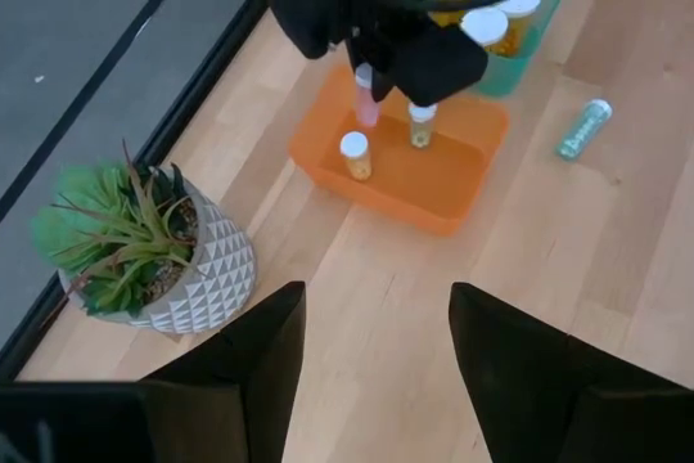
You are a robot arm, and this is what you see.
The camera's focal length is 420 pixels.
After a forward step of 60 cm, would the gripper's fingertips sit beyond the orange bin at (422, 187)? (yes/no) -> yes
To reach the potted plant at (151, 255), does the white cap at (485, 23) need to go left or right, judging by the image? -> left
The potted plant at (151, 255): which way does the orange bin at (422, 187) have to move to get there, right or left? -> left
